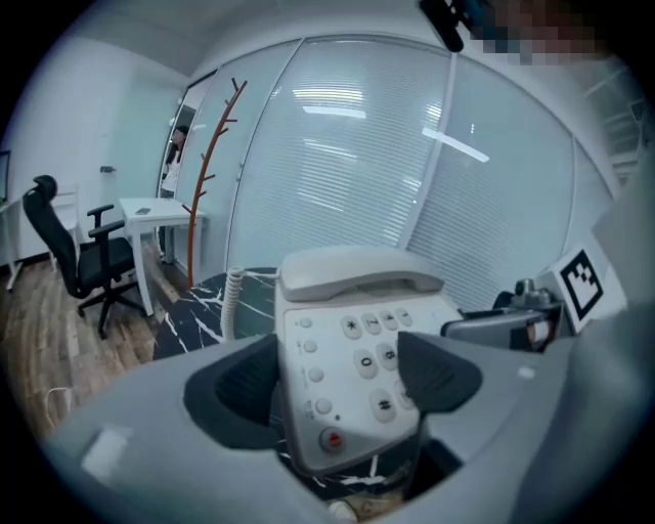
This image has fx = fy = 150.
* **the coat stand at (204, 178) z-depth:** 29 inches
* **depth at pixel (191, 304):** 14 inches
* **pixel (465, 218) z distance from camera:** 24 inches
